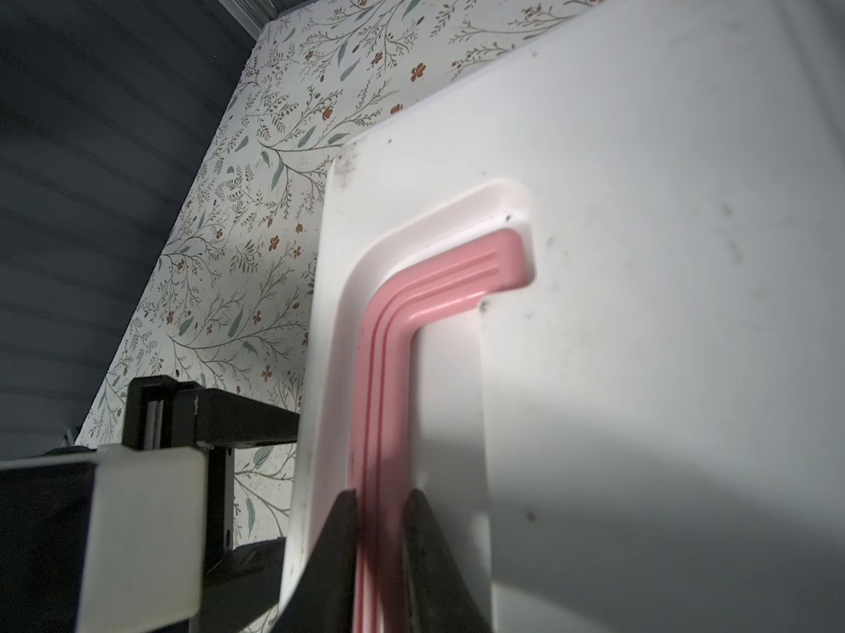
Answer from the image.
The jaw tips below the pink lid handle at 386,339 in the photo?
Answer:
yes
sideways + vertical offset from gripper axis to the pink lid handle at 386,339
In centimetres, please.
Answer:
right by 0.3 cm; up by 3.2 cm
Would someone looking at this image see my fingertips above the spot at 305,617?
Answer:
yes
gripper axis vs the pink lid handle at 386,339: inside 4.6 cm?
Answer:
yes
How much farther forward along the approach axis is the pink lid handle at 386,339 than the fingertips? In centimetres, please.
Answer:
2.9 cm
